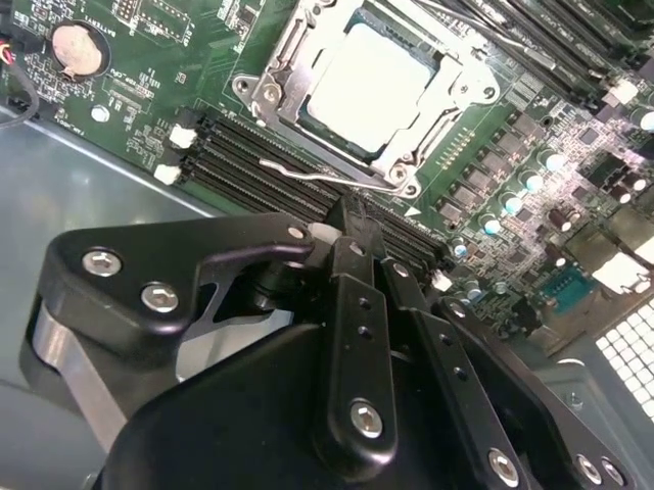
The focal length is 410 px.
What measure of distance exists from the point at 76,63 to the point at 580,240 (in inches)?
10.01

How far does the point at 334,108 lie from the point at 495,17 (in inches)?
2.90

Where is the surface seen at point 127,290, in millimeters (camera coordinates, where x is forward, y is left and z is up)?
(67, 33, -8)

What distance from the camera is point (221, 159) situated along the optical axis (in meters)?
0.196

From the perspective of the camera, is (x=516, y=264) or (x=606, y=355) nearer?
(x=606, y=355)

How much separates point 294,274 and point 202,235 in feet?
0.092

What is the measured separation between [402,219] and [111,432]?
173 millimetres

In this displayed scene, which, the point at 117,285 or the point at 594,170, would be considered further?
the point at 594,170

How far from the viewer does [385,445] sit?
6.0cm

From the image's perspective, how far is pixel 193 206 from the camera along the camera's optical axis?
20.5 cm

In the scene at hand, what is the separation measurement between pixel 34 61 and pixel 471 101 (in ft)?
0.637

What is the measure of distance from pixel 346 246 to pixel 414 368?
0.042 metres

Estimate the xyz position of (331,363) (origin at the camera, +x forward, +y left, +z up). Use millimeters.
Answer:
(71, -1, -21)

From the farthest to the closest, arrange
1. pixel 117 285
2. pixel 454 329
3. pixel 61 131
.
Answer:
pixel 61 131, pixel 454 329, pixel 117 285

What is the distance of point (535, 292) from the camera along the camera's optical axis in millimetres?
236

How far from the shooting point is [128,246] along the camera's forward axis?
0.251ft

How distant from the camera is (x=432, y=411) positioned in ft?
0.252

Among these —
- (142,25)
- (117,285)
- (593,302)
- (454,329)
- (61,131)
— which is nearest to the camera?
(117,285)

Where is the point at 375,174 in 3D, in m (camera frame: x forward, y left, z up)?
(0.198, -0.025, 0.034)

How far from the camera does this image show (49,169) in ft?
0.614

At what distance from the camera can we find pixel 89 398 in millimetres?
66

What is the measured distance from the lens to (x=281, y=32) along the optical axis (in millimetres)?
168

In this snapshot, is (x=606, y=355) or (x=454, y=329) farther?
(x=606, y=355)
